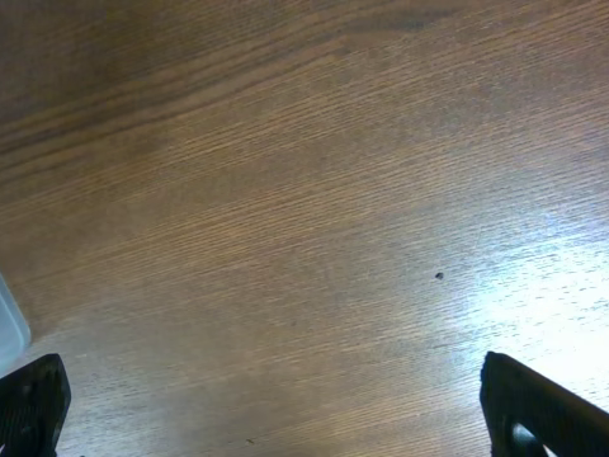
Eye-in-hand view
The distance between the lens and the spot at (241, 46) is 24.5 cm.
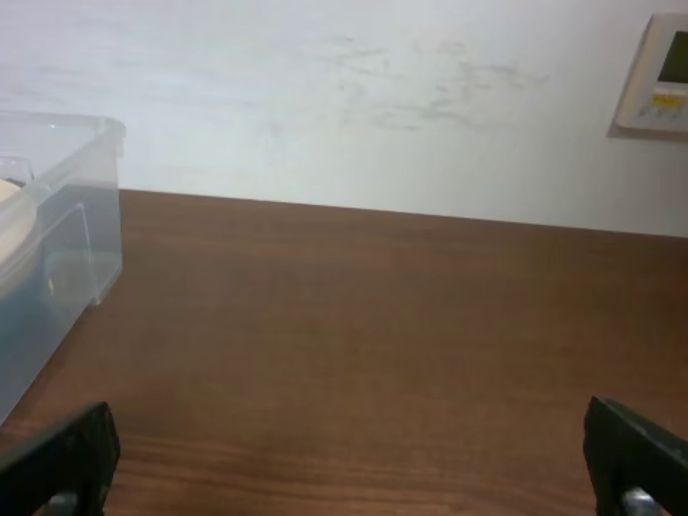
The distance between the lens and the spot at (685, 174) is 60.2 cm.
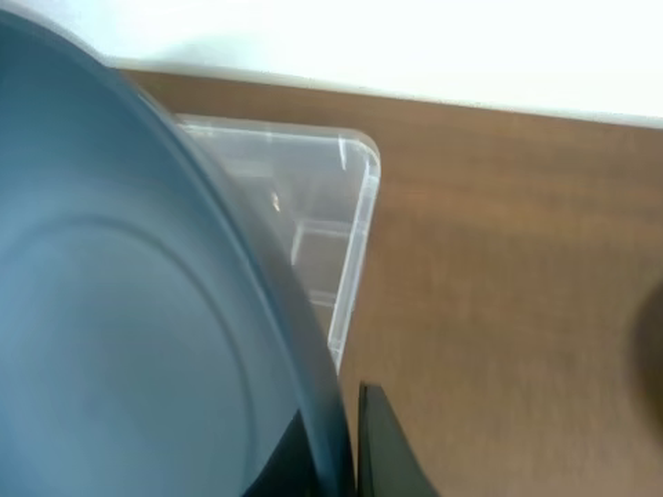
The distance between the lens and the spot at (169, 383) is 13.1 cm.
